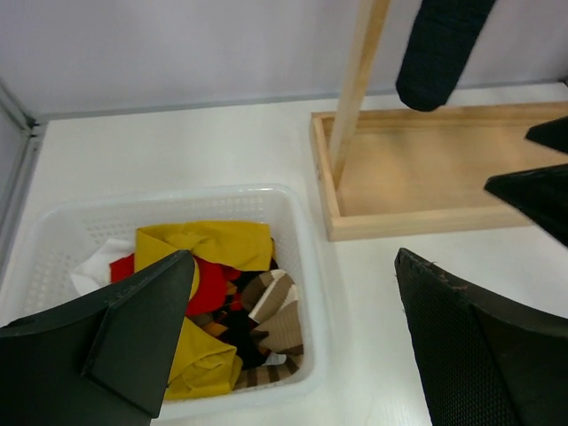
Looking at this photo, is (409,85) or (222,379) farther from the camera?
(409,85)

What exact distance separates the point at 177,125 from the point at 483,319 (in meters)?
0.676

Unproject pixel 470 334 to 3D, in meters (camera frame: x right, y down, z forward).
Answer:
(0.045, 0.030, 0.084)

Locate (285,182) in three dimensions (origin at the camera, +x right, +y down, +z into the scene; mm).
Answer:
(-6, -55, 608)

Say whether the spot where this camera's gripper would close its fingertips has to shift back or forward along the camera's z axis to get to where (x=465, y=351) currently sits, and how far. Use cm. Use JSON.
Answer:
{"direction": "back", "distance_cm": 6.2}

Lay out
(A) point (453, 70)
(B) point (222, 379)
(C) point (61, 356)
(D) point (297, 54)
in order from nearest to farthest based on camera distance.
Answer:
(C) point (61, 356), (B) point (222, 379), (A) point (453, 70), (D) point (297, 54)

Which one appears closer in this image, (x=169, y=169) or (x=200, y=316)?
(x=200, y=316)

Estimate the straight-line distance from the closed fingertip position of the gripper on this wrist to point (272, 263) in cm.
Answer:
34.5

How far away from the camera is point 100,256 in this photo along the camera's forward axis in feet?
1.622

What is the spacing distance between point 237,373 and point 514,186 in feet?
1.065

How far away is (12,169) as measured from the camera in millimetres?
628

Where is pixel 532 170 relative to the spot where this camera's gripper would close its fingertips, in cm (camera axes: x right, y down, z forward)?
(16.3, -4.8, 8.2)

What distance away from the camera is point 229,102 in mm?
718

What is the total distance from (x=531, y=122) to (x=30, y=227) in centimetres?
87.1

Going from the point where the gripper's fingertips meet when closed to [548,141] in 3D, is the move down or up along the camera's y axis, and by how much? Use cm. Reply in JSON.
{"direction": "up", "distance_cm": 8.2}

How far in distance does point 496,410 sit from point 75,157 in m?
0.713

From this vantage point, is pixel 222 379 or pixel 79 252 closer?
pixel 222 379

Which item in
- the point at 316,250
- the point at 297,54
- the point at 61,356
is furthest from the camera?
the point at 297,54

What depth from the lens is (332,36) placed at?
64.0 cm

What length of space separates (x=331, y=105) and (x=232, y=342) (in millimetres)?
501

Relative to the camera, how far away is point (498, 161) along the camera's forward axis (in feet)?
2.106

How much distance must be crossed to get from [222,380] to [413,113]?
54.5 cm

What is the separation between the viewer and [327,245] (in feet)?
1.795

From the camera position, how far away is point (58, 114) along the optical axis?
68.6cm

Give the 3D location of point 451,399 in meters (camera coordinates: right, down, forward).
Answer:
(0.045, 0.052, 0.095)

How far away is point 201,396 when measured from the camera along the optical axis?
352mm

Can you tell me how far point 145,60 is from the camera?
62.7 cm
